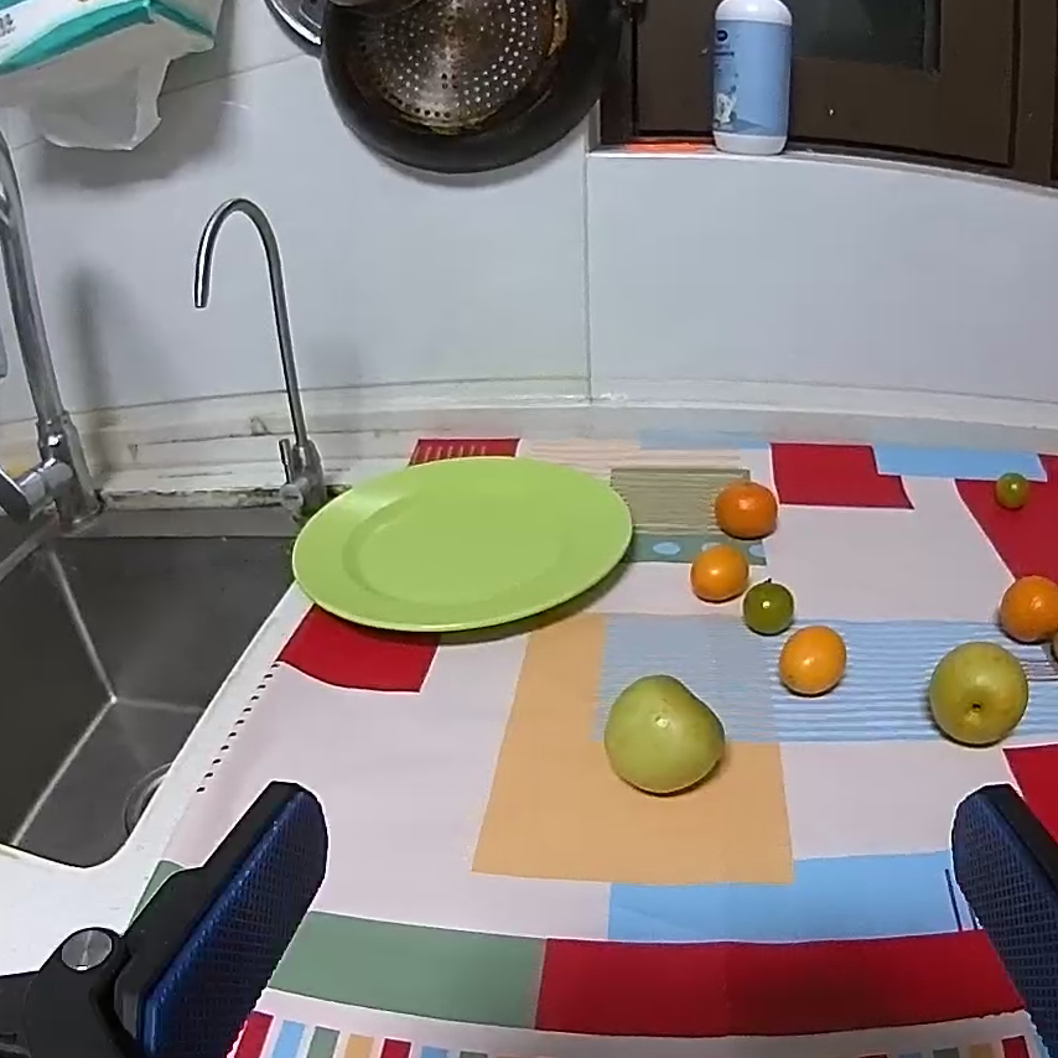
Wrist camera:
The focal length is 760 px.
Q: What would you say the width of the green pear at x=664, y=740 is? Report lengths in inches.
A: 1.9 in
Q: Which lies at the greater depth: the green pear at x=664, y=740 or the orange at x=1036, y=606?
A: The orange
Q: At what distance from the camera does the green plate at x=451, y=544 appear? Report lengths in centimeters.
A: 49.0 cm
